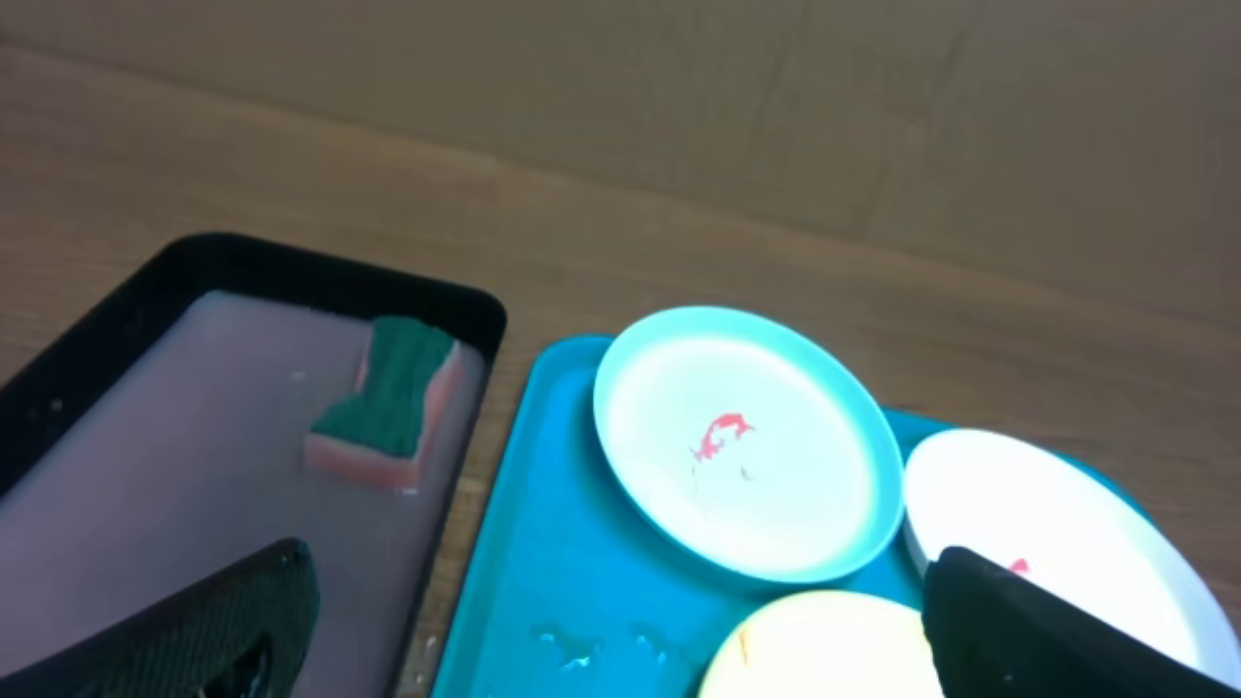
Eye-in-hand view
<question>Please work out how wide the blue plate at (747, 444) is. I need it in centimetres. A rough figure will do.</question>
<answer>About 19 cm, judging by the image.</answer>
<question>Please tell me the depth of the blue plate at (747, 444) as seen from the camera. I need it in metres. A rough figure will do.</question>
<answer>I'd estimate 0.38 m.</answer>
